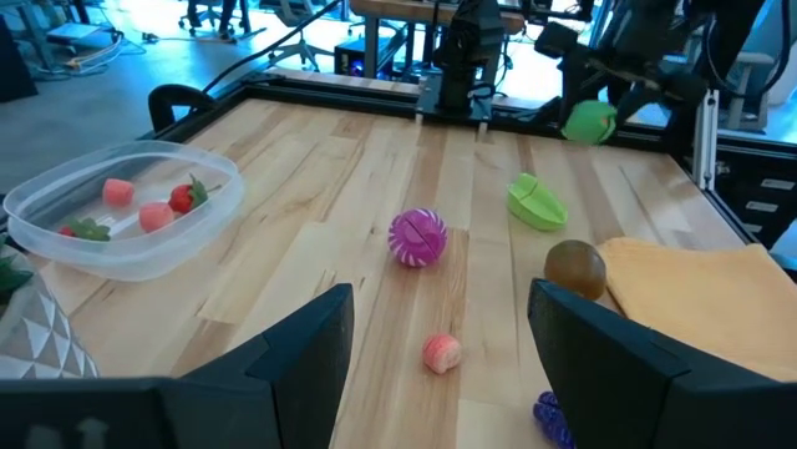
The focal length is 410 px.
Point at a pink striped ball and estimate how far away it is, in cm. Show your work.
Pixel: (416, 232)
Opposite edges: (417, 208), (417, 266)
Apparent size = 266 - 208 = 58 px
True size ≈ 5.3 cm
Depth = focal length * true size / apparent size = 410 * 5.3 / 58 = 37.5 cm
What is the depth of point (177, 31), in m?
4.37
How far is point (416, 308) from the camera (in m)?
0.35
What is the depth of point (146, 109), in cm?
282.9
